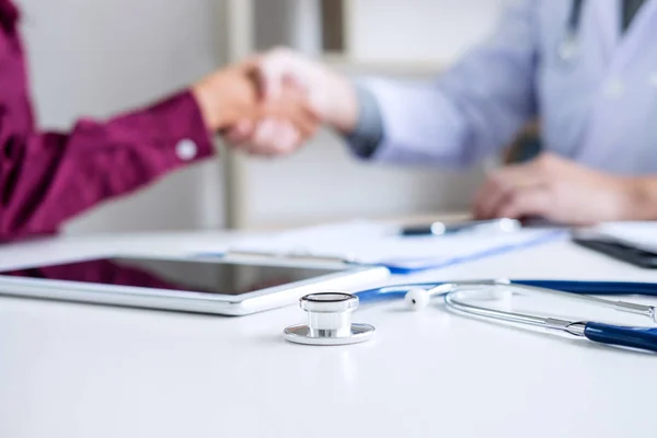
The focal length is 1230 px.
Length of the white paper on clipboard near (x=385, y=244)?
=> About 269 mm
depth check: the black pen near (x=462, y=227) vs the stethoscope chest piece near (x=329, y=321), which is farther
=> The black pen
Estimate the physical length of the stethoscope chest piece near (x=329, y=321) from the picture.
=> About 52 mm
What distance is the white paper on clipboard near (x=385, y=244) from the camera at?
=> About 1010 mm
